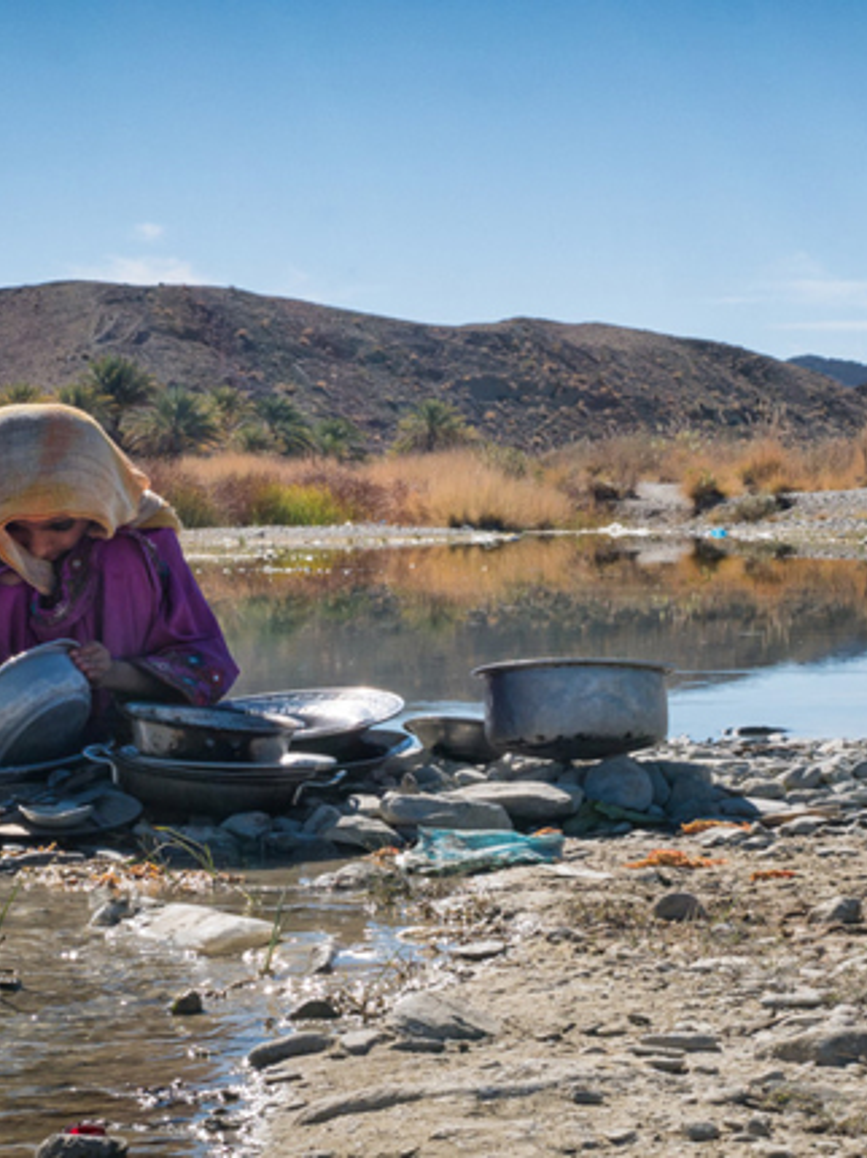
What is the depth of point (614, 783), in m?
5.582
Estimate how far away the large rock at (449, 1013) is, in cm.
310.5
